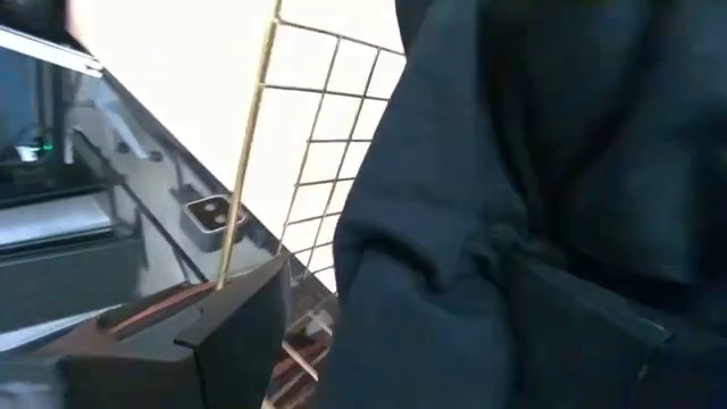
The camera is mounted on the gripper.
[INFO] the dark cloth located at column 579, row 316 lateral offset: 33 millimeters to the right
